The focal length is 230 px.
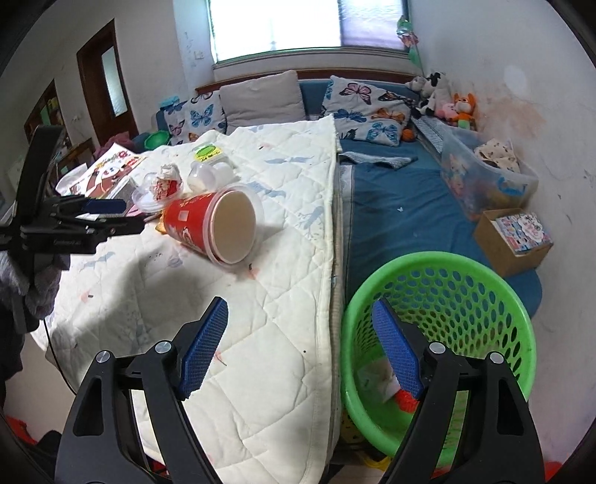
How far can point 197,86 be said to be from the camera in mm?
1697

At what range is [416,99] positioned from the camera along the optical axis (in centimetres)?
122.7

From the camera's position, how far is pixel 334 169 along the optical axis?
0.392 metres

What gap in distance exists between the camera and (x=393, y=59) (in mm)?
1560

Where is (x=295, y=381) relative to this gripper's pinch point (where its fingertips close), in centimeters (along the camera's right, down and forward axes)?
(-0.5, 7.6, 2.9)

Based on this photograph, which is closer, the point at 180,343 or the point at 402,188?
the point at 180,343

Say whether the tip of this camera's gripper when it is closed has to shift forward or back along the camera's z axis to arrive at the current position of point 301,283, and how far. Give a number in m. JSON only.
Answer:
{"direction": "forward", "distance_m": 0.098}

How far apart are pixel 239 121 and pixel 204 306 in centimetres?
159.9

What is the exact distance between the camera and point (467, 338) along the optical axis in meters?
0.286

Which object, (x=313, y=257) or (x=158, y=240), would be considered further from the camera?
(x=158, y=240)

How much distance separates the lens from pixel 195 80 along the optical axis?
1.638 m

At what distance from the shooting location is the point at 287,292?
0.724ft

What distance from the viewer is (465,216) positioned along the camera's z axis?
27.65 inches

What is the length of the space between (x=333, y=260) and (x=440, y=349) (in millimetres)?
188

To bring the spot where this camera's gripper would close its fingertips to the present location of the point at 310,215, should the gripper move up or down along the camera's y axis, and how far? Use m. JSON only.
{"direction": "up", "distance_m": 0.068}

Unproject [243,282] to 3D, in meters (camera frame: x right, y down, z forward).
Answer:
(-0.059, 0.044, 0.233)

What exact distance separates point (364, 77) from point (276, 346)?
6.562 ft

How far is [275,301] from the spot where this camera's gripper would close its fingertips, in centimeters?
9.2

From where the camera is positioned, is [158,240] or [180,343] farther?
[158,240]

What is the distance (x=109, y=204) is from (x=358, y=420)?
35.4 centimetres

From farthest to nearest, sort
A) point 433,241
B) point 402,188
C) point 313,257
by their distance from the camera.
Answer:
point 402,188
point 433,241
point 313,257

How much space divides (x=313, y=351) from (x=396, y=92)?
5.562 ft

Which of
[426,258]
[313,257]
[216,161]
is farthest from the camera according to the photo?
[216,161]

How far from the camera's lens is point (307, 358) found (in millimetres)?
172

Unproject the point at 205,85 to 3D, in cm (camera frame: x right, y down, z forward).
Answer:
(-92.9, -151.4, 173.2)

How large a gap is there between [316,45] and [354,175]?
71.55 inches

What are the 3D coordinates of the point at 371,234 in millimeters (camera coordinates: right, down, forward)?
(226, -17, 701)
